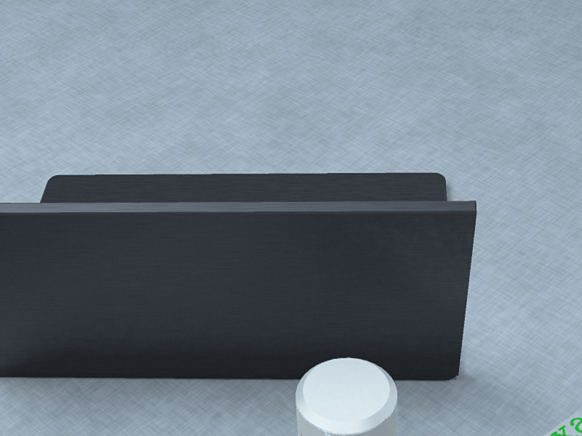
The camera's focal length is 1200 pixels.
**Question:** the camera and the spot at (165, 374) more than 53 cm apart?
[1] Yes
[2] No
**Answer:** 1

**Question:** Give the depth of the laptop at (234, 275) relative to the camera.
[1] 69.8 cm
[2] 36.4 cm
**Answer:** 1

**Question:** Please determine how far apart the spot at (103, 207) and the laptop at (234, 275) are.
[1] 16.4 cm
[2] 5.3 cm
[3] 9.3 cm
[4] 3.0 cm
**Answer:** 3

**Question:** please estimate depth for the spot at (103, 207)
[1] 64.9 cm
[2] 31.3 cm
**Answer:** 1

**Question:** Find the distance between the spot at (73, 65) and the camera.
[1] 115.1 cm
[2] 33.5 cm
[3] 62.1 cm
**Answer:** 1

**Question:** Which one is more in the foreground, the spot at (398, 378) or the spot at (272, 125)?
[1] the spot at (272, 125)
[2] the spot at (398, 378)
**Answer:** 2

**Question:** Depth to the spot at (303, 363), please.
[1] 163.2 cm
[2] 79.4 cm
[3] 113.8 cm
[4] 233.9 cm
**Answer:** 2

